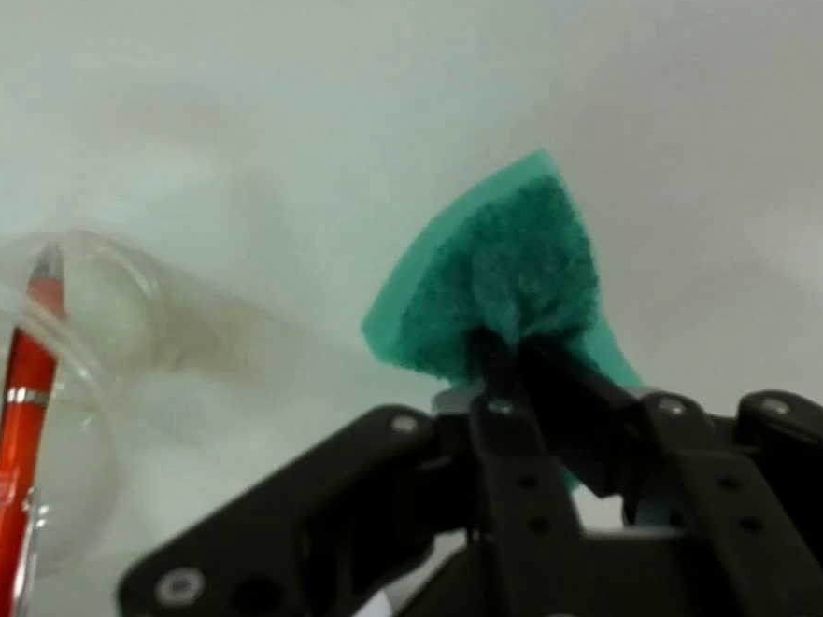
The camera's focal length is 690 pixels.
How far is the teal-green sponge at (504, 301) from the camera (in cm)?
17.5
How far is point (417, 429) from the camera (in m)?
0.118
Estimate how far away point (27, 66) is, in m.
0.207
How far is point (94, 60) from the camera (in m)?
0.205
